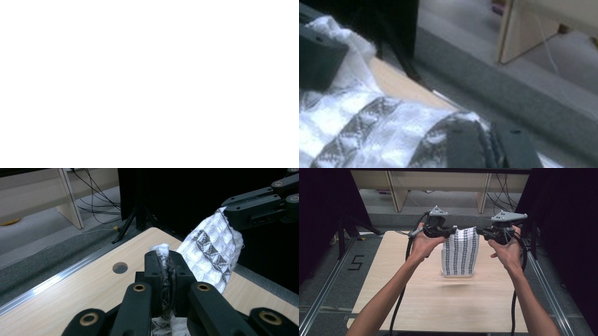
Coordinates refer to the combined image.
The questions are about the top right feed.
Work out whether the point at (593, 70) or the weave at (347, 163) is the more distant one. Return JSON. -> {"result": "point at (593, 70)"}
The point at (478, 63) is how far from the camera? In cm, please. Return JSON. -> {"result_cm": 192.4}
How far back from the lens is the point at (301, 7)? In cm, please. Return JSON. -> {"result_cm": 15.2}
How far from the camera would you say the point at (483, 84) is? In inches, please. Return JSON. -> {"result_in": 70.1}
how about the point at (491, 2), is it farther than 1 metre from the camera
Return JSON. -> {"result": true}
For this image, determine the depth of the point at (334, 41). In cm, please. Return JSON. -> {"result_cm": 14.5}
